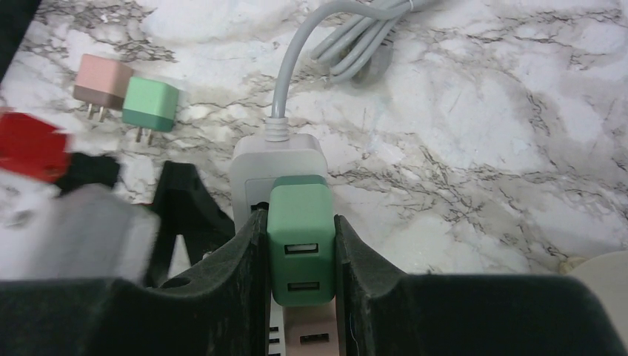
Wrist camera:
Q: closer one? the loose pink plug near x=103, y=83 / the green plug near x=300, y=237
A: The green plug
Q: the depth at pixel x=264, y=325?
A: 10.0 centimeters
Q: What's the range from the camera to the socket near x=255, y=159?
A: 15.6 centimeters
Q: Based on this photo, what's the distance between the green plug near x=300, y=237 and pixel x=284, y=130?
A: 6.3 centimeters
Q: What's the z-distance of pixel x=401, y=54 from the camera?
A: 29.6 centimeters
